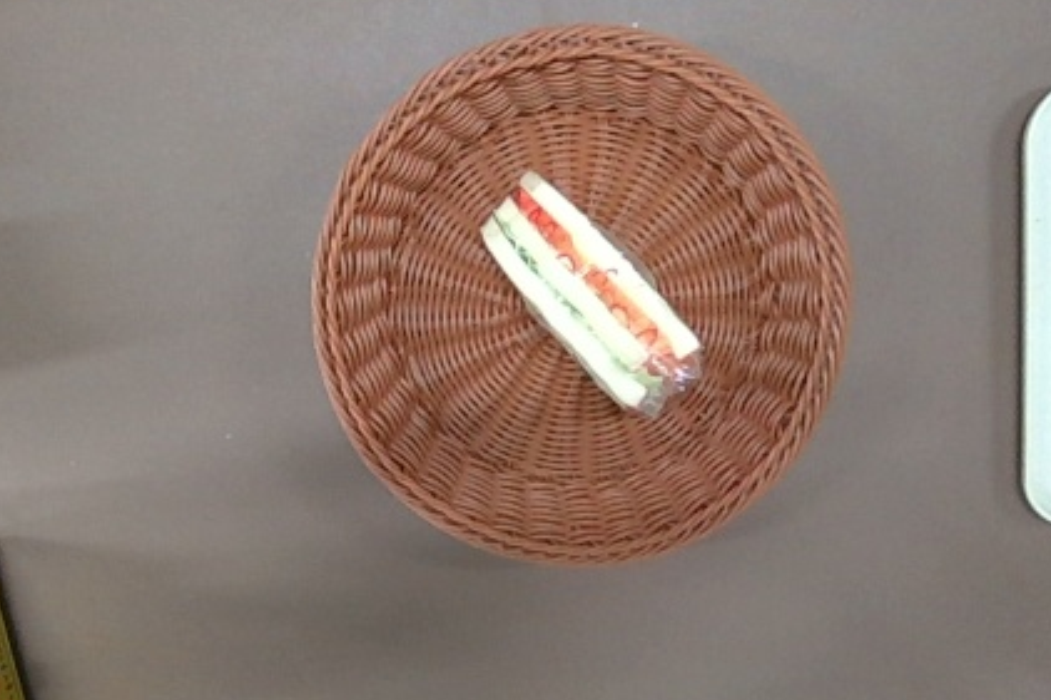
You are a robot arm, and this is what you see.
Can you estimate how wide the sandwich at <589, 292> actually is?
5.3 cm
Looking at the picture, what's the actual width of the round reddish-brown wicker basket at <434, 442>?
28.8 cm
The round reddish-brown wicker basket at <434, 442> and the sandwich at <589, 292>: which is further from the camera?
the round reddish-brown wicker basket
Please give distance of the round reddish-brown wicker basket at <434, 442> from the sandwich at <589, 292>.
14.8 cm
